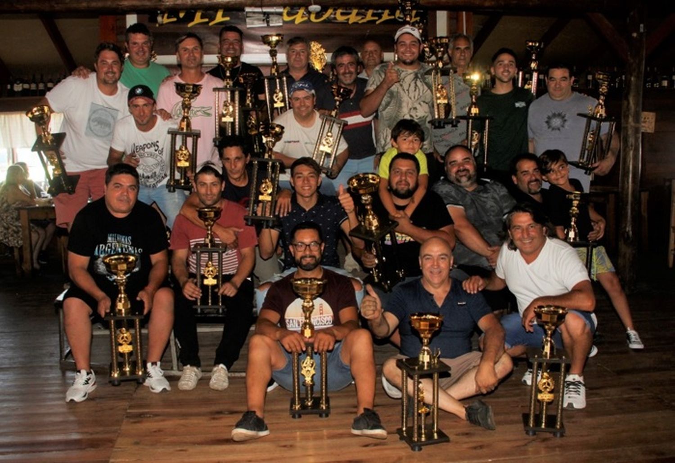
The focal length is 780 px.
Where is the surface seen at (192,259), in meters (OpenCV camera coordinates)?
(-0.94, 0.19, 5.07)

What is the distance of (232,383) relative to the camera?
4.76m

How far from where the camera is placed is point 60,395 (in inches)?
182

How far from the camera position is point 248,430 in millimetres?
3770

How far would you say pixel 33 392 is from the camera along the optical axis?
4703 millimetres

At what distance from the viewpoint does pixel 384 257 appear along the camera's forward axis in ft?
16.7

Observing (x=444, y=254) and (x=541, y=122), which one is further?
(x=541, y=122)

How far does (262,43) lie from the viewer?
8859 millimetres

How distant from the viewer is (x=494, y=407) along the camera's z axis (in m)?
4.31

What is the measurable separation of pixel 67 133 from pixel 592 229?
3999 millimetres

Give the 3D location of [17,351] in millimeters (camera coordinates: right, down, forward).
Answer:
(-2344, 878, 5691)

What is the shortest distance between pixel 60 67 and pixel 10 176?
2.84 metres

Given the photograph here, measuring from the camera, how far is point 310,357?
13.1 ft

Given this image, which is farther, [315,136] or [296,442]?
[315,136]

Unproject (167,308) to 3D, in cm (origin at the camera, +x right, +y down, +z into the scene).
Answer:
(-102, 46, 466)

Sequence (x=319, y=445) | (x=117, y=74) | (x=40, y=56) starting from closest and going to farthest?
(x=319, y=445)
(x=117, y=74)
(x=40, y=56)

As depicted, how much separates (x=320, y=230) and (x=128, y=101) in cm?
193

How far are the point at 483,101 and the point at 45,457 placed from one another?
4241 mm

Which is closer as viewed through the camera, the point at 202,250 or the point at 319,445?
the point at 319,445

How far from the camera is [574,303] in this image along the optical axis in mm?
4273

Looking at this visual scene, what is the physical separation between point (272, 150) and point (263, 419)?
7.71ft

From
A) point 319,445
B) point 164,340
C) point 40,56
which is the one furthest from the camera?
point 40,56

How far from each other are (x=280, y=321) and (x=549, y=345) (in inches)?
57.0
